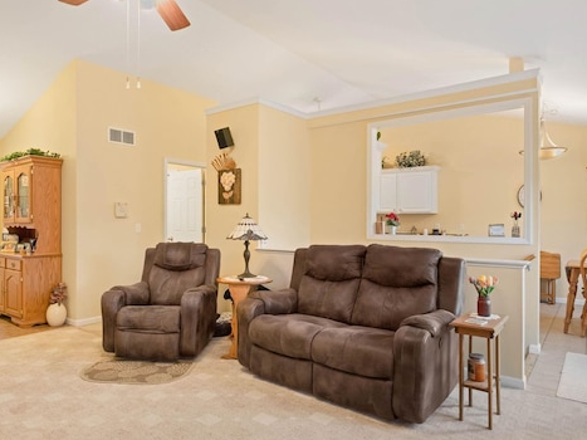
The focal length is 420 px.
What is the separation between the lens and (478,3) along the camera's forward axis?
3.20m

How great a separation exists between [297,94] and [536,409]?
5.17 m

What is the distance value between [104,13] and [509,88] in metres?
4.05

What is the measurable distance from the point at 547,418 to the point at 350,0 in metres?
3.32

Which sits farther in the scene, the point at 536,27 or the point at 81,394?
the point at 536,27

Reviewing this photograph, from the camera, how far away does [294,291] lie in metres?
3.73

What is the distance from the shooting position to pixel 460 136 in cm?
720

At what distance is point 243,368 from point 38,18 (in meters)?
3.83

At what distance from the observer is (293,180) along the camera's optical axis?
5414 mm

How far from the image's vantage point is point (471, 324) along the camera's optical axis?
2.63 metres

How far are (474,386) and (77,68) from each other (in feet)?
16.4

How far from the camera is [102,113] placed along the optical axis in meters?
5.04

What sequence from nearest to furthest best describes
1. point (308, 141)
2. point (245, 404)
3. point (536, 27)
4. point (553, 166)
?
1. point (245, 404)
2. point (536, 27)
3. point (308, 141)
4. point (553, 166)

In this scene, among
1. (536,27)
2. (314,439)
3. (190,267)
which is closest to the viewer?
(314,439)

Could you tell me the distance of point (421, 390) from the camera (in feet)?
8.16

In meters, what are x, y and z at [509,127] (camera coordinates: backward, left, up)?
(-6.85, -3.32, 1.42)

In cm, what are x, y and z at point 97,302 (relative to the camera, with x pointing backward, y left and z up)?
(-502, 242, -101)

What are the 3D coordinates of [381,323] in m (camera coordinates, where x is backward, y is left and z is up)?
(-3.18, -0.65, -0.77)

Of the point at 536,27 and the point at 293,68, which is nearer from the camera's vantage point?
the point at 536,27

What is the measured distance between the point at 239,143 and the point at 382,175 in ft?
11.3

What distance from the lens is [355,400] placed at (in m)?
2.70

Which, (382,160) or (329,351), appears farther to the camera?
(382,160)

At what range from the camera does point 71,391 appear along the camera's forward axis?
2.90 m
